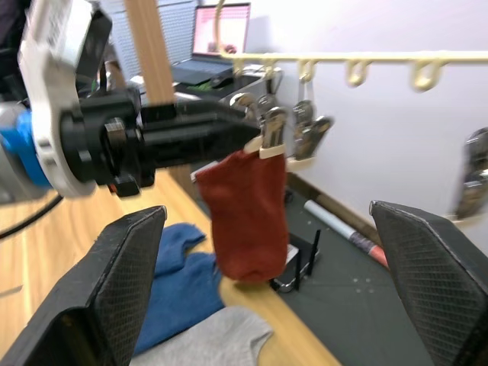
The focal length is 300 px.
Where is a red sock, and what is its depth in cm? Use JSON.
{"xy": [242, 188], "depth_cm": 27.8}
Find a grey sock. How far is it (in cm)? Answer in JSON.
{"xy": [231, 337], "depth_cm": 30.3}
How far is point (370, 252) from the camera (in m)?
1.16
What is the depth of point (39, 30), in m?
0.13
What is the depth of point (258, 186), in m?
0.28
